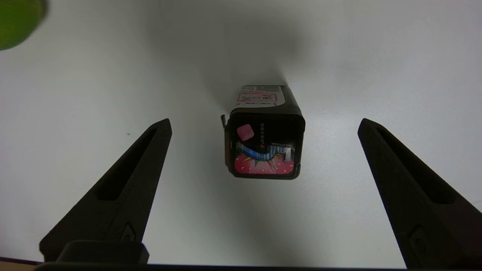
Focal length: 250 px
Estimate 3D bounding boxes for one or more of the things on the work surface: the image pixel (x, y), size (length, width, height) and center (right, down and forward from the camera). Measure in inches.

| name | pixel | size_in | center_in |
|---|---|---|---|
| small black box | [264, 132] | [1.7, 1.7, 3.3] | [0.6, -0.4, 6.8] |

